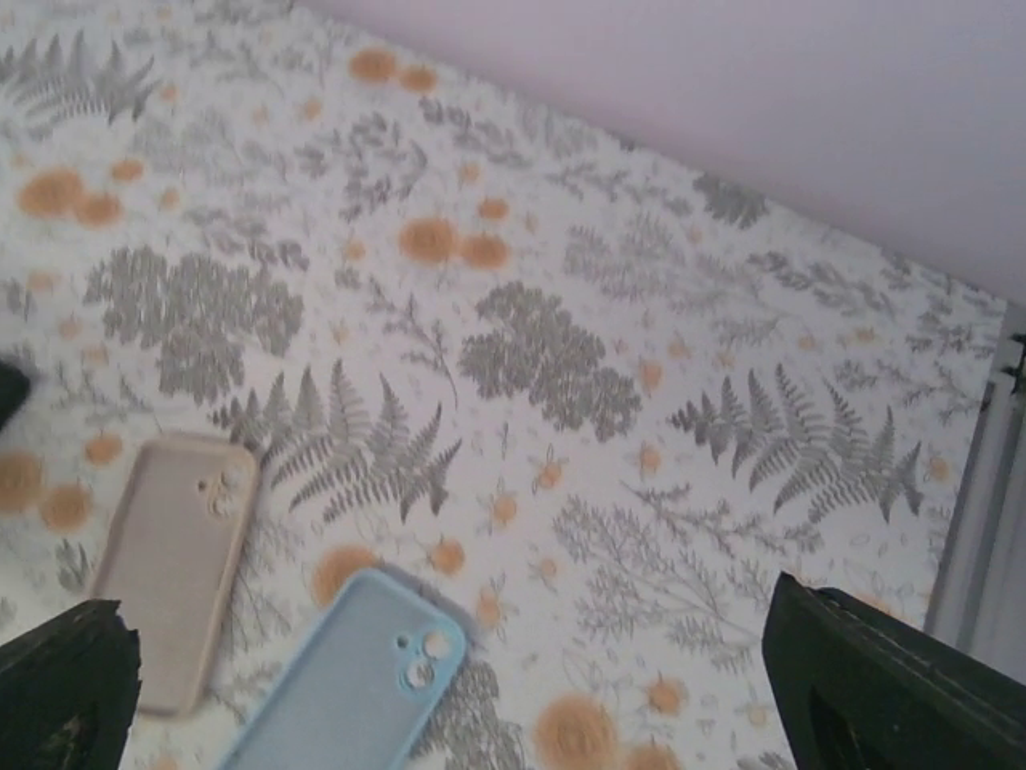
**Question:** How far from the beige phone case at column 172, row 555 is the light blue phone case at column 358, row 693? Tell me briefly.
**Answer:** They're about 13.2 cm apart.

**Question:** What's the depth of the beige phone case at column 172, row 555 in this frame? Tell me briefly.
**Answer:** That's 39.1 cm.

